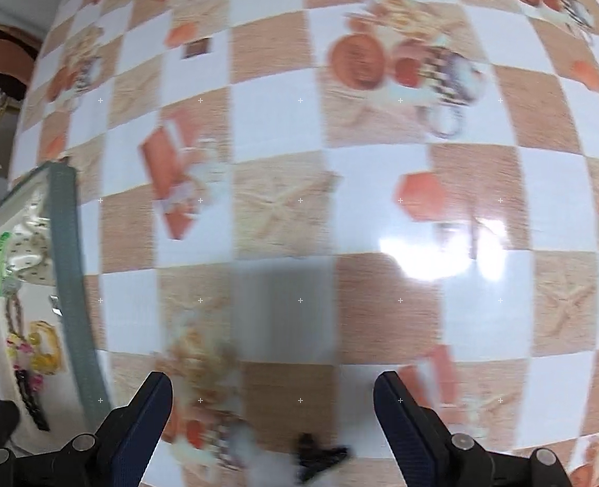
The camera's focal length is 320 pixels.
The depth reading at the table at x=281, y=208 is 20 centimetres.
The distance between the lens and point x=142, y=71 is 25 centimetres.
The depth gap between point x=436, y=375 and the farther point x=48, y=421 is 7 centimetres.
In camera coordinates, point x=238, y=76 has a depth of 22 centimetres.
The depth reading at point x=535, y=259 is 16 centimetres.
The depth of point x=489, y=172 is 18 centimetres.
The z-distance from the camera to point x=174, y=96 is 23 centimetres.
